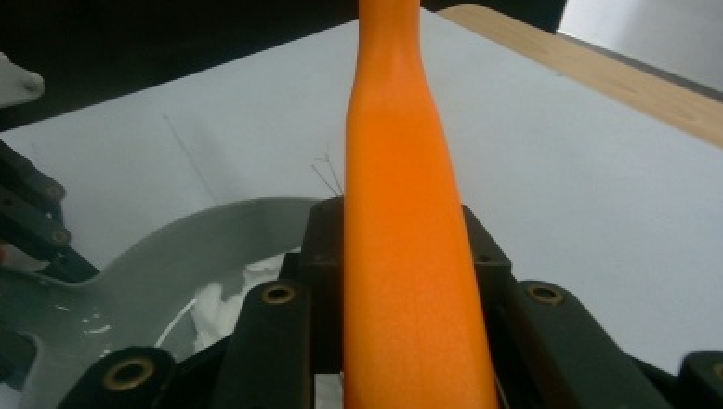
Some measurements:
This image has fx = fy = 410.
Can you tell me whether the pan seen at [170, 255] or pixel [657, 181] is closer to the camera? I'd say the pan seen at [170, 255].
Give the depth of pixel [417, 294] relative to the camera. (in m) Somewhere near 0.07 m.
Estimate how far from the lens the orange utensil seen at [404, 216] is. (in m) 0.08 m from the camera.
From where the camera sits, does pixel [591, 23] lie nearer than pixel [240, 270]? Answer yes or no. No
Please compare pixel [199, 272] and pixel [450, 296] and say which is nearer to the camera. That's pixel [450, 296].
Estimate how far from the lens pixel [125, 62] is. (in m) 0.84 m or so.
